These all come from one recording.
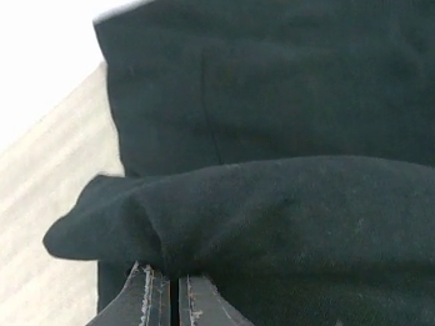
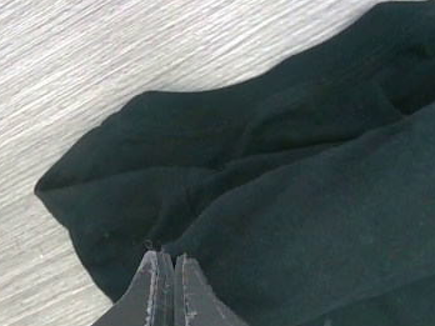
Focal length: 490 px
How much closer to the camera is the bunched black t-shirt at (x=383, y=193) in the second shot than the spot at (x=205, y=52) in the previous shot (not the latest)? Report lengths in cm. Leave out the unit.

10.5

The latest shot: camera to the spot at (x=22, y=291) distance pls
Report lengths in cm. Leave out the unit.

29.5

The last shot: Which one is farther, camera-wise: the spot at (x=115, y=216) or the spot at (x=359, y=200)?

spot at (x=115, y=216)

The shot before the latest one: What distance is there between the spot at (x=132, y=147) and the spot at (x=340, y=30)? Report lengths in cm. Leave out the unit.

15.5

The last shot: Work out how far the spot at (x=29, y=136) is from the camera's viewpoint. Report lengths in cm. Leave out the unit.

30.2

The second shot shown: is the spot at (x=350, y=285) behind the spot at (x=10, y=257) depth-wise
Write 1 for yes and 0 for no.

0

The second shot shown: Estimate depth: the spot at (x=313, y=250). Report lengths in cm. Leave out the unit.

22.8

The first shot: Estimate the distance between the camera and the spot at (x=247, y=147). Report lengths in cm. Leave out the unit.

31.9

